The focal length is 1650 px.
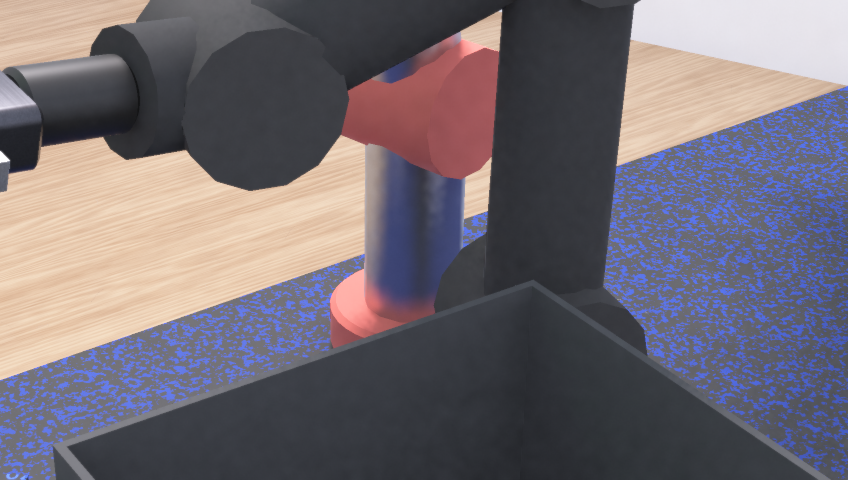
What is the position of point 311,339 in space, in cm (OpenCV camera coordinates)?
(-8.1, 7.2, 119.5)

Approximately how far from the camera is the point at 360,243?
272.3cm

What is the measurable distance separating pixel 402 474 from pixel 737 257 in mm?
563

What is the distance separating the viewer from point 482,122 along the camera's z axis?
1090mm

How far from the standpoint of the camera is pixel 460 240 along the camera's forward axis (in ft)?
3.768

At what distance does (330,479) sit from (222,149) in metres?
0.174

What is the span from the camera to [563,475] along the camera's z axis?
851 millimetres

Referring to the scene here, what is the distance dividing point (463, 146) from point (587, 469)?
0.312 m

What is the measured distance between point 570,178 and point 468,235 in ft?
1.537

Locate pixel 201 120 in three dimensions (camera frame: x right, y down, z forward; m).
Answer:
(-0.111, -0.059, 0.822)

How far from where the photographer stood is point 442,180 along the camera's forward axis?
1104 mm

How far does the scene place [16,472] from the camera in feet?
3.436

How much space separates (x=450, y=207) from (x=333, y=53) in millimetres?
302

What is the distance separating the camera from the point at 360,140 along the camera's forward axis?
1113 millimetres

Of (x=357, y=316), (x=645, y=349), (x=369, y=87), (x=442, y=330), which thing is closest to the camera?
(x=442, y=330)

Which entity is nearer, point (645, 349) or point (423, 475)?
point (423, 475)

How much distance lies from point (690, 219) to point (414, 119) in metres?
0.398

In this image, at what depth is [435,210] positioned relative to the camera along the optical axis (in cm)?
111.3

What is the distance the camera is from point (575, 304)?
89.8 cm

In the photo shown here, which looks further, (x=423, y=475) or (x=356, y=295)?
(x=356, y=295)

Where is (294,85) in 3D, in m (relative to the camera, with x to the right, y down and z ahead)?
(-0.065, -0.078, 0.835)

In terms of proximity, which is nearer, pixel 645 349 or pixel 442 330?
pixel 442 330

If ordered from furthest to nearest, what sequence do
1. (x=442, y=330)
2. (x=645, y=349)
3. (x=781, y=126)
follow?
(x=781, y=126), (x=645, y=349), (x=442, y=330)
